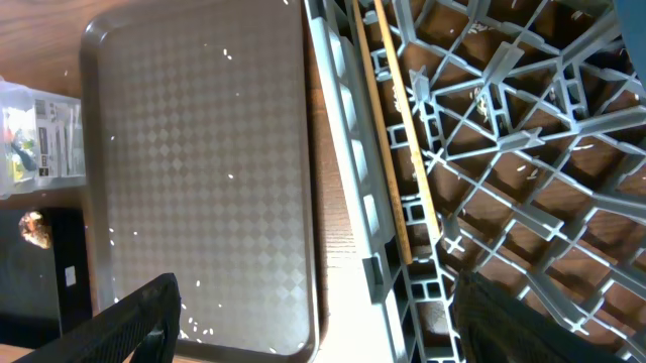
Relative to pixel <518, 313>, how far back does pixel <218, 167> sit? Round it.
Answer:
approx. 29 cm
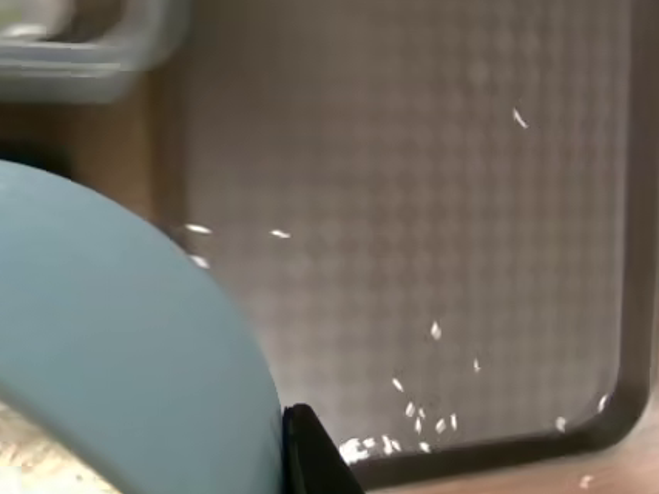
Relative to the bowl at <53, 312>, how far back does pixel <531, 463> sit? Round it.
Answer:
approx. 27 cm
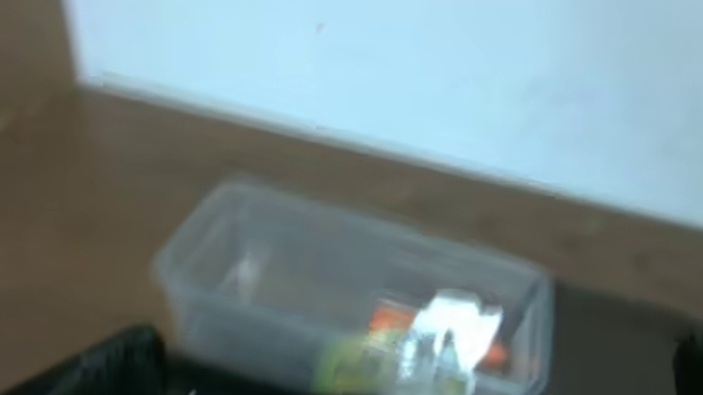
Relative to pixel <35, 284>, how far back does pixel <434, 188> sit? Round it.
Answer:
approx. 17 cm
